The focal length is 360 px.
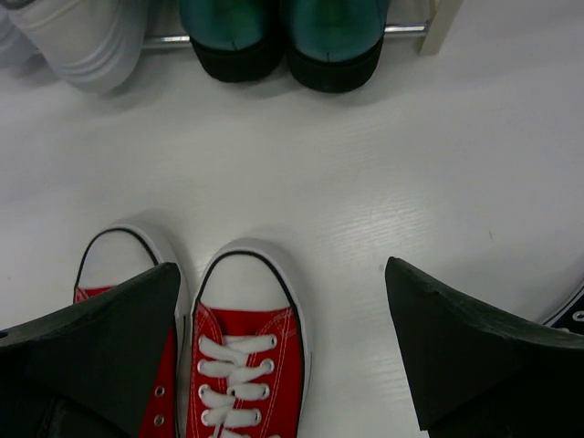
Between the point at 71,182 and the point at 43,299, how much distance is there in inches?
4.14

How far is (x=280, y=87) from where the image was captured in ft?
1.045

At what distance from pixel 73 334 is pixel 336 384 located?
23.9cm

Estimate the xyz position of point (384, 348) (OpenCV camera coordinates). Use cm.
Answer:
(7.0, 9.9, 28.0)

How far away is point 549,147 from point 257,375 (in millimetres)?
288

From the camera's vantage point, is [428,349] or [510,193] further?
[510,193]

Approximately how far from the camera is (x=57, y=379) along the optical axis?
74mm

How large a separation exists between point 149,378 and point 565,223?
31.2 centimetres

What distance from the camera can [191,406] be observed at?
23.8cm

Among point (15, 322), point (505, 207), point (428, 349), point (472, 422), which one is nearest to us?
point (472, 422)

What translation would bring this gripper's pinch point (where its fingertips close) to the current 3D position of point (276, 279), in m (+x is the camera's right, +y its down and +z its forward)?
(-0.008, 0.022, 0.107)

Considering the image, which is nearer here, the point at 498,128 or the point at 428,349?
the point at 428,349

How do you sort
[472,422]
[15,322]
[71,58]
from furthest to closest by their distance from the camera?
[15,322], [71,58], [472,422]

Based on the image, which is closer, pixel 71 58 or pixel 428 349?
pixel 428 349

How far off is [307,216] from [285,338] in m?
0.100

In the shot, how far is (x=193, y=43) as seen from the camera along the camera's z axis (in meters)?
0.263

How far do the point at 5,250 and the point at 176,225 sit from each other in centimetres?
16.0

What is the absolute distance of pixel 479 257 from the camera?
11.15 inches

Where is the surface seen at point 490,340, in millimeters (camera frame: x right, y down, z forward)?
(38, 23, 69)

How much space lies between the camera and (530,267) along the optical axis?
279 mm

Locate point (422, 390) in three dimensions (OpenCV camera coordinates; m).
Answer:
(0.038, 0.051, 0.108)

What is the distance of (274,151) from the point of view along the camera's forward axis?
0.311 m

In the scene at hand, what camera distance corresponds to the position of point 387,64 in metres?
0.313

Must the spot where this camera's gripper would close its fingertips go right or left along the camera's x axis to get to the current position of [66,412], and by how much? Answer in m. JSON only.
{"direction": "left", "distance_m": 0.044}

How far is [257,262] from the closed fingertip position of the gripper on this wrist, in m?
0.109

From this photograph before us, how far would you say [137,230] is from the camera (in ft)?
0.892

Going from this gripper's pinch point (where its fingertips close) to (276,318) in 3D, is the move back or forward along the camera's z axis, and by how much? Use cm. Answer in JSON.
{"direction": "forward", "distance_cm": 10.2}
